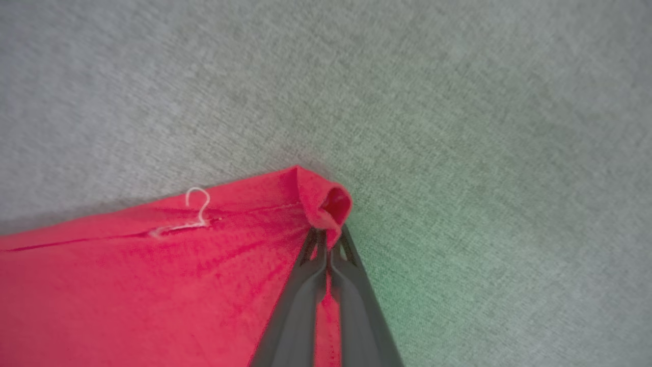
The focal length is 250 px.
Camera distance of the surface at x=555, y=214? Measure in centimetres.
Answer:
10.9
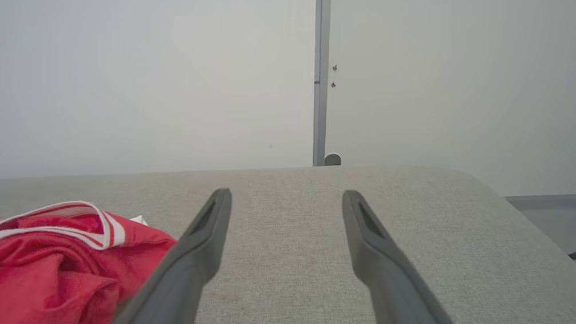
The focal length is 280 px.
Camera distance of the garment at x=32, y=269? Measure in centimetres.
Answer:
17.3
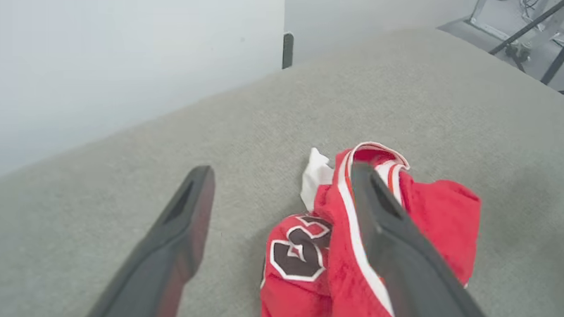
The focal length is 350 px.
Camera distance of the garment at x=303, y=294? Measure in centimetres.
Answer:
25.1
